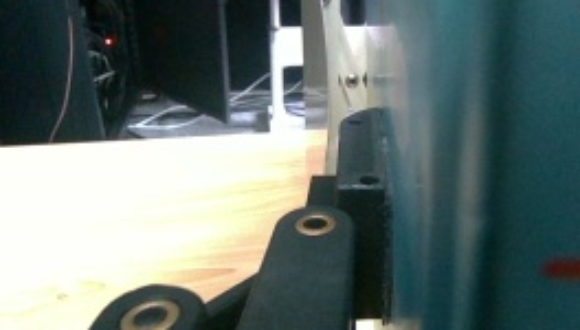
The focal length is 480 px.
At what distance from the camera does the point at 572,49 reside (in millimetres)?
35

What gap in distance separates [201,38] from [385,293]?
166.3 cm

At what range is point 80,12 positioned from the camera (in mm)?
1331

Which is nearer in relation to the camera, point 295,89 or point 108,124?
point 108,124

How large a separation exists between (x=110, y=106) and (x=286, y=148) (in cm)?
145.9

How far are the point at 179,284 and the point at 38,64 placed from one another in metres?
1.233

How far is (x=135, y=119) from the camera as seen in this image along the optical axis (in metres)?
1.987

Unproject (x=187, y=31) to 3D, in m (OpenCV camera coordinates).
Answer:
(-0.350, -0.465, 1.705)

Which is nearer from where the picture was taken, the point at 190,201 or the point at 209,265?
the point at 209,265

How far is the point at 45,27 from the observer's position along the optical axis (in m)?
1.287

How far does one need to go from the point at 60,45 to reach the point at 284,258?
1401mm

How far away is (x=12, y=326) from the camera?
0.897 feet

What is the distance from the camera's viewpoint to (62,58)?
4.337 ft

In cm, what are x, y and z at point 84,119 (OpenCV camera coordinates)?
(-57.6, -13.1, 144.7)

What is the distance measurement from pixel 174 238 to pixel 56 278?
2.69 inches

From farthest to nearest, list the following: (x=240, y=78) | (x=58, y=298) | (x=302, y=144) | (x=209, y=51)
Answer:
(x=240, y=78) > (x=209, y=51) > (x=302, y=144) > (x=58, y=298)

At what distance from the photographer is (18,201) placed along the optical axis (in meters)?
0.379

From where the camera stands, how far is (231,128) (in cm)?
188.7

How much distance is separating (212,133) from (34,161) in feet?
4.691

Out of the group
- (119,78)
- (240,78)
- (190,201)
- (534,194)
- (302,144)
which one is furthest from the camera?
(240,78)

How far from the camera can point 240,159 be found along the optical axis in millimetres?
427

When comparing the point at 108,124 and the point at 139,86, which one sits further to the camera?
the point at 139,86

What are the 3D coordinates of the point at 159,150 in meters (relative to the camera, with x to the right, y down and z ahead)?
(-0.113, -0.013, 0.444)
